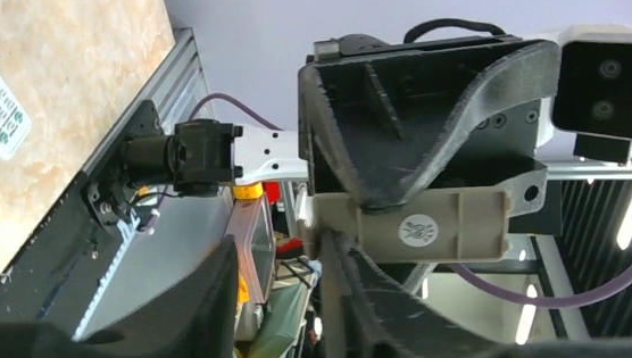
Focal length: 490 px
In this image, the depth of the surface at 599,83 is roughly two hundred twenty-two millimetres.
Measured from the camera, the surface at 73,256 sits behind the surface at 0,23 by ninety-one millimetres.
From where the picture was taken, the surface at 534,127 is about two hundred twenty-one millimetres away.
